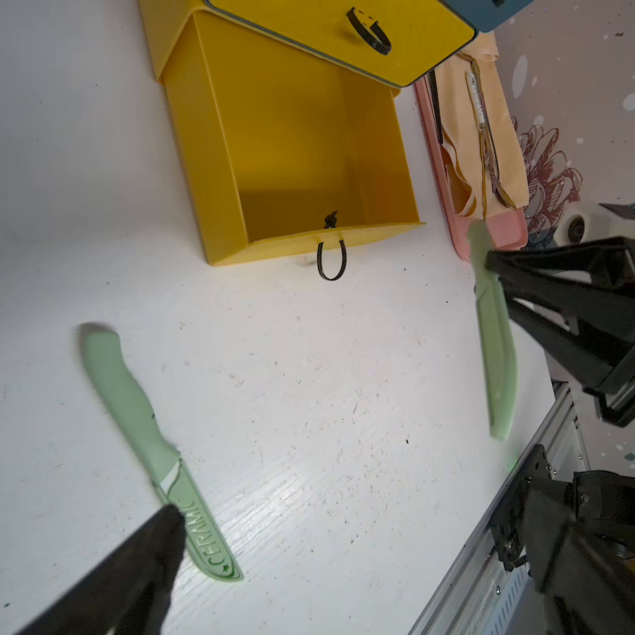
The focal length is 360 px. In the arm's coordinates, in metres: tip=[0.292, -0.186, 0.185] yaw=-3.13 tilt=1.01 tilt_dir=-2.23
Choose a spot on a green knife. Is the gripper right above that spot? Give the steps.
Green knife: pixel (122, 394)
Spot straight below the gripper: (155, 462)
Error right in the image ≈ -0.022 m
Error up in the image ≈ 0.035 m
Image right, in the arm's axes = (cos(yaw), sin(yaw)) = (cos(-3.13), sin(-3.13)) = (-1.000, -0.012)
Image up, in the arm's axes = (-sin(yaw), cos(yaw)) = (0.012, -1.000)
Move = error right · image right + error up · image up = -0.022 · (-1.000, -0.012) + 0.035 · (0.012, -1.000) = (0.022, -0.035) m
Target = tip + move = (0.292, -0.186) + (0.022, -0.035) = (0.314, -0.221) m
Length of the move = √(0.022² + (-0.035)²) = 0.041 m
Lined up (within 0.02 m)? 0.041 ≥ 0.02, so no
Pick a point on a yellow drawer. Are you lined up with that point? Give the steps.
Yellow drawer: pixel (424, 32)
Spot straight below the gripper: (155, 462)
Error right in the image ≈ 0.098 m
Error up in the image ≈ 0.265 m
Image right, in the arm's axes = (cos(yaw), sin(yaw)) = (cos(-3.13), sin(-3.13)) = (-1.000, -0.012)
Image up, in the arm's axes = (-sin(yaw), cos(yaw)) = (0.012, -1.000)
Move = error right · image right + error up · image up = 0.098 · (-1.000, -0.012) + 0.265 · (0.012, -1.000) = (-0.095, -0.266) m
Target = tip + move = (0.292, -0.186) + (-0.095, -0.266) = (0.197, -0.452) m
Length of the move = √((-0.095)² + (-0.266)²) = 0.282 m
Lined up (within 0.02 m)? 0.282 ≥ 0.02, so no
